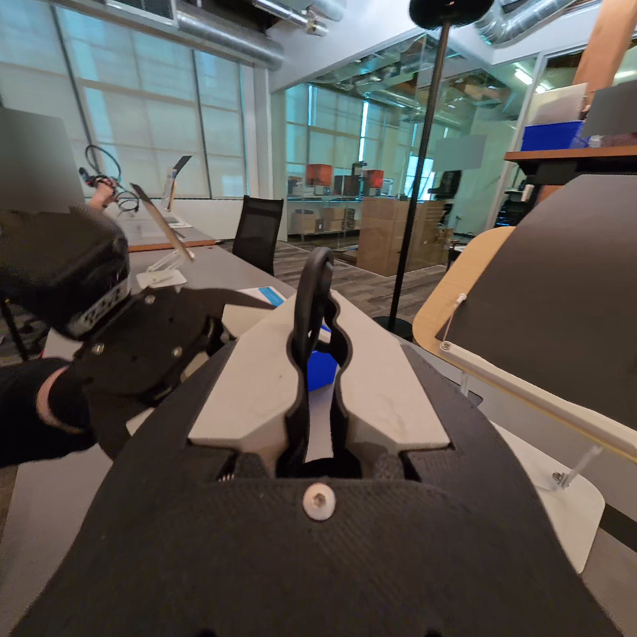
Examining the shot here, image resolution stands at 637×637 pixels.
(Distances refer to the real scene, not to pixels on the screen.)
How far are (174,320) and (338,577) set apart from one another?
170 mm

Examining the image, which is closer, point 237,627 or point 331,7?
point 237,627

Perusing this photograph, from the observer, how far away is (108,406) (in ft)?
0.489

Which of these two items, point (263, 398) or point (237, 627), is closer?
point (237, 627)

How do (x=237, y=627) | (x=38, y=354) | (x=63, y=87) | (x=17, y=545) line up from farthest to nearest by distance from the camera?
1. (x=63, y=87)
2. (x=38, y=354)
3. (x=17, y=545)
4. (x=237, y=627)

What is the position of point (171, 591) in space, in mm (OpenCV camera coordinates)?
(-22, 40, 40)

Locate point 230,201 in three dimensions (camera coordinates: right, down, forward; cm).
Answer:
(-164.2, -217.7, 496.2)

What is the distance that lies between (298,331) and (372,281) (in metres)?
3.405

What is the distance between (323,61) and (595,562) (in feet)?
15.621

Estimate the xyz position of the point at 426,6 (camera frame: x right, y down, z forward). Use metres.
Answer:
(0.552, -1.588, 1.361)

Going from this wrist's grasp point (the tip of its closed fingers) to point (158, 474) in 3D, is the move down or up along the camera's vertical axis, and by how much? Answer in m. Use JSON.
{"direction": "down", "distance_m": 0.048}

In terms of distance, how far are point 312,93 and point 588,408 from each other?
20.233ft

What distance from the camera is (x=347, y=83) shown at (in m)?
4.669

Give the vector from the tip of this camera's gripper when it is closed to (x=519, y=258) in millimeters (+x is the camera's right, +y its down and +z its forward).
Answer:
(290, -71, 233)

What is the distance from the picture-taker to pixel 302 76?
12.444 feet

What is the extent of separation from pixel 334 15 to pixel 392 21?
820mm

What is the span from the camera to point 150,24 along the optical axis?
10.083ft

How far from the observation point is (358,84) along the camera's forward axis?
183.50 inches

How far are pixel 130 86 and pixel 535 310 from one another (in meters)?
5.475

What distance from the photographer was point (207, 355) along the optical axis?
0.603 feet

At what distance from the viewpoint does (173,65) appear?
388.5 cm

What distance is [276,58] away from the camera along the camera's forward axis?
3936 millimetres

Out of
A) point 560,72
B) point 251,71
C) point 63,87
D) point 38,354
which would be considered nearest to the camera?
point 38,354

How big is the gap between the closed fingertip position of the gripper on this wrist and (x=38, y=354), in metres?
2.455

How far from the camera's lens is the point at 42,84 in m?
3.252

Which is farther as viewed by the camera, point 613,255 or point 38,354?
point 38,354

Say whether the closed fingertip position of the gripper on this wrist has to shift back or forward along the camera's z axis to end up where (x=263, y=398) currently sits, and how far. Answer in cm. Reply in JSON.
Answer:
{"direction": "back", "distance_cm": 7.8}
